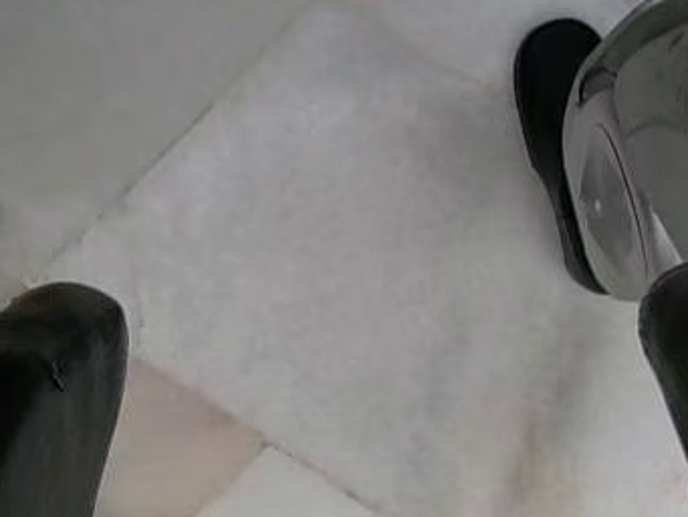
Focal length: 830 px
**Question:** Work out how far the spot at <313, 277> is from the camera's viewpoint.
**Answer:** About 0.625 m

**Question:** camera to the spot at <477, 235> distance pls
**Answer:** About 0.607 m

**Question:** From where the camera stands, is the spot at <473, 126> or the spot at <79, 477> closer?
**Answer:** The spot at <79, 477>

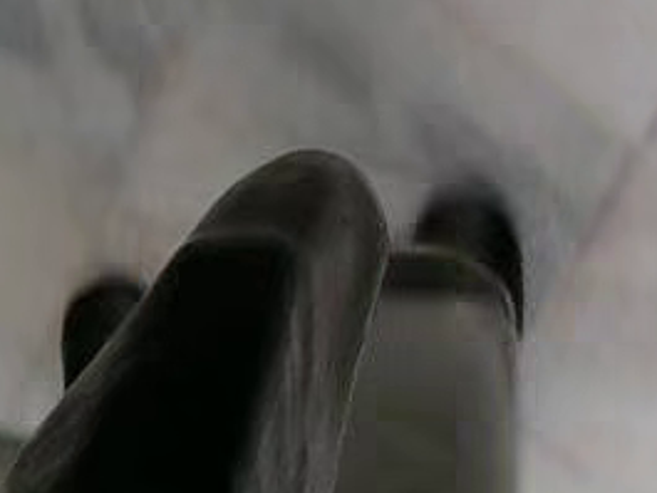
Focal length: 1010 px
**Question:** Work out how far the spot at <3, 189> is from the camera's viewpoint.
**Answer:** About 0.686 m

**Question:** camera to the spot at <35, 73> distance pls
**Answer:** About 0.670 m

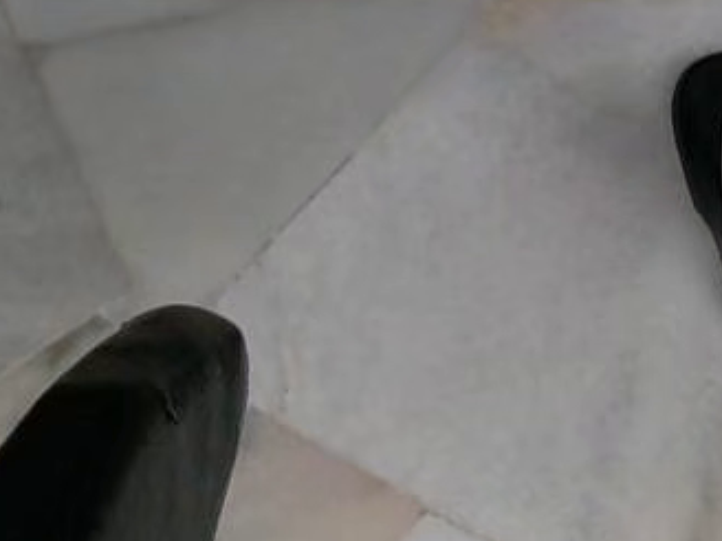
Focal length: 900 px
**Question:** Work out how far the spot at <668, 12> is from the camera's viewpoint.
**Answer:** About 0.555 m

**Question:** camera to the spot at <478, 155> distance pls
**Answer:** About 0.602 m

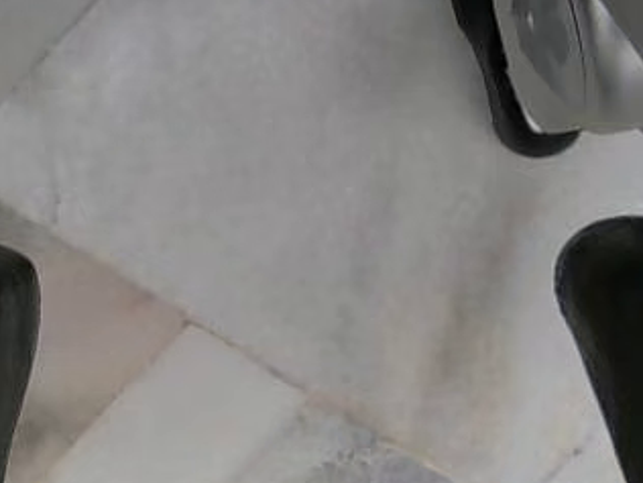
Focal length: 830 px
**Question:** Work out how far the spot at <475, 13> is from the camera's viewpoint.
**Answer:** About 0.555 m

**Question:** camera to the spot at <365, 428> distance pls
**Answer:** About 0.658 m

